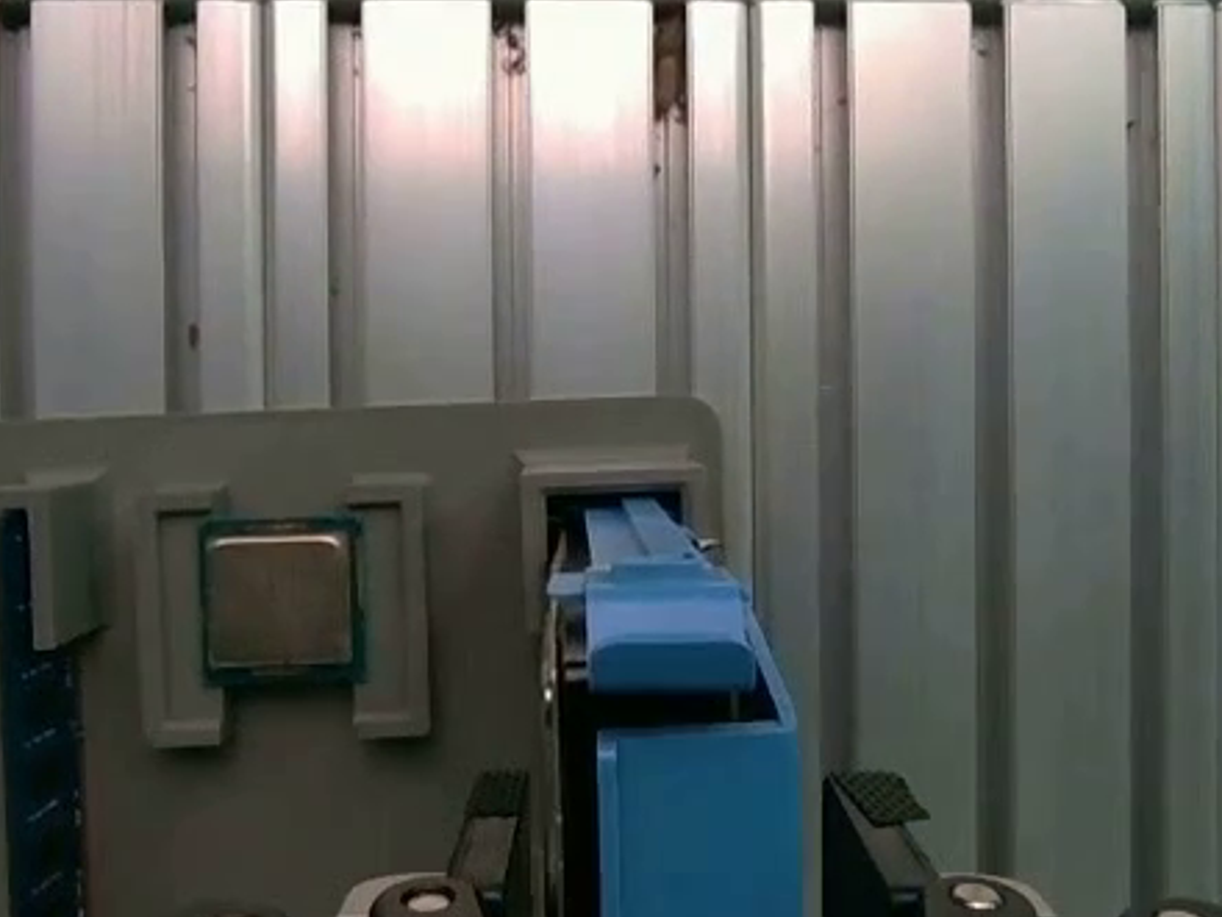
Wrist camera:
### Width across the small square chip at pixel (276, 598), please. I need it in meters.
Approx. 0.036 meters.

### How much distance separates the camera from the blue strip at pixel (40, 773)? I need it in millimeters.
Approx. 242 millimeters.

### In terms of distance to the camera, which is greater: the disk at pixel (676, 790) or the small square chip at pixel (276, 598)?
The small square chip.

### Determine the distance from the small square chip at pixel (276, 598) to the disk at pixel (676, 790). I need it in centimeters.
Approx. 15.9 centimeters.

